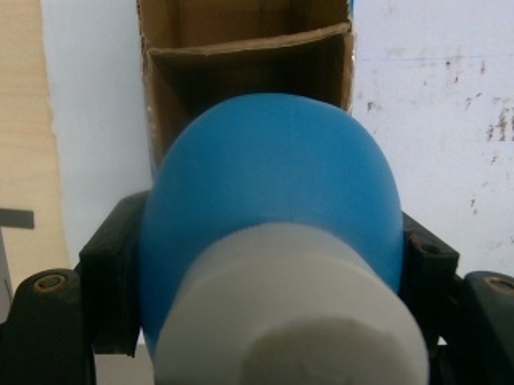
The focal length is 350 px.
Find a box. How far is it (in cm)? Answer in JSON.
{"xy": [227, 48], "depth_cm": 16.9}
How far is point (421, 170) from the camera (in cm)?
34.1
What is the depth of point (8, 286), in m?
1.250
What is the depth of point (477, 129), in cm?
32.8
